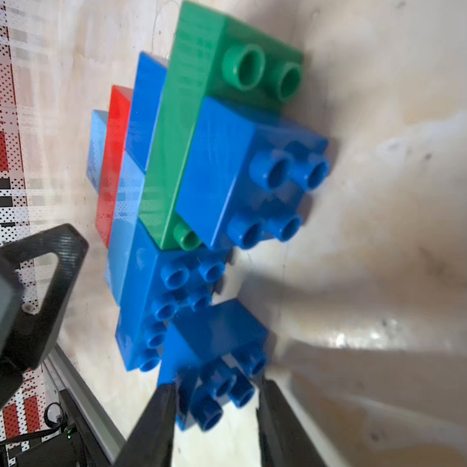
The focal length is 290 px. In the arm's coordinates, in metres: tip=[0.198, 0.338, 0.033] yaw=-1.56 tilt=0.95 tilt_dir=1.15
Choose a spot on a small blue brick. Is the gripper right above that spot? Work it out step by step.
Small blue brick: pixel (213, 339)
Going straight down, the gripper lands at: (214, 406)
Offset right in the image ≈ -0.004 m
Offset up in the image ≈ 0.019 m
Image right, in the arm's axes = (cos(yaw), sin(yaw)) = (cos(-1.56), sin(-1.56)) = (0.011, -1.000)
Image up, in the arm's axes = (-sin(yaw), cos(yaw)) = (1.000, 0.011)
Move = offset right * image right + offset up * image up = -0.004 * (0.011, -1.000) + 0.019 * (1.000, 0.011) = (0.019, 0.004) m
New position = tip + move = (0.198, 0.338) + (0.019, 0.004) = (0.217, 0.342) m
Distance to move = sqrt(0.019^2 + 0.004^2) = 0.019 m
Lined up (within 0.02 m)? 0.019 < 0.02, so yes
